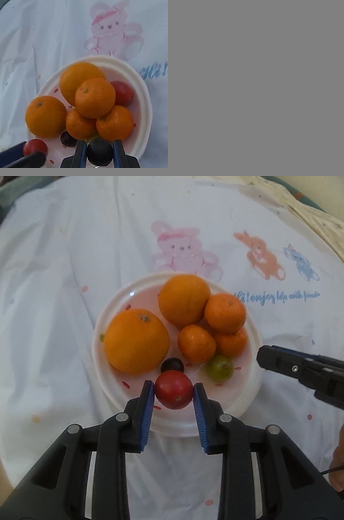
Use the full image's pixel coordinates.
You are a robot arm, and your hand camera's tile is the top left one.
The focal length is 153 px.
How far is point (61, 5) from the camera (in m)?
0.33
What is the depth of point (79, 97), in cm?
15.9
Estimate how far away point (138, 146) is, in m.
0.15
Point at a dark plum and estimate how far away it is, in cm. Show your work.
Location: (99, 152)
Endpoints: (100, 137), (100, 166)
Apparent size = 166 − 137 = 29 px
Actual size ≈ 2.3 cm
Depth = focal length × actual size ÷ apparent size = 153 × 2.3 ÷ 29 = 12.1 cm
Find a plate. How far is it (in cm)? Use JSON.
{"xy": [144, 99], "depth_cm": 16.5}
